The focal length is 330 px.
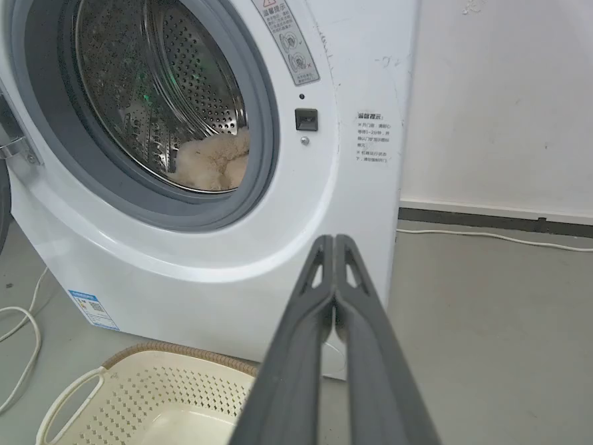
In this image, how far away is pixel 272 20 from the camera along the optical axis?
0.932 feet

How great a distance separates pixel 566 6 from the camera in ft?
1.849

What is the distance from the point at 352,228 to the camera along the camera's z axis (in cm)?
35.9

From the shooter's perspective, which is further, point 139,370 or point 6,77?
point 139,370

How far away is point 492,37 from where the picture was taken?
25.03 inches

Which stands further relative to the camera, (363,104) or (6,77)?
(6,77)

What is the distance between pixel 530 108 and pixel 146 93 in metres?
0.793

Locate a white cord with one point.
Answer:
(39,338)

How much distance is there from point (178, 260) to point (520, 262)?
0.790 metres

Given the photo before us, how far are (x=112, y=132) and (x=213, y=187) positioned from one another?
173 millimetres

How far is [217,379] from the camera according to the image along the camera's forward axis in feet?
1.676

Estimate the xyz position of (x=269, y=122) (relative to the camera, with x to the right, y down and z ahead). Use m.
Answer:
(-0.028, -0.103, 0.338)

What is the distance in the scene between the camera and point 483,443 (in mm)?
480

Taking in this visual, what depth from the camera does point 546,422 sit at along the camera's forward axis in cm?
48.7

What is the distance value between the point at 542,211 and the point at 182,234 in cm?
87.4

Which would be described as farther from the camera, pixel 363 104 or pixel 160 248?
pixel 160 248

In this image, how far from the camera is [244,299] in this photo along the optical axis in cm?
50.0

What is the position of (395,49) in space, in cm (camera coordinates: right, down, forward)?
(7.7, -13.6, 24.9)
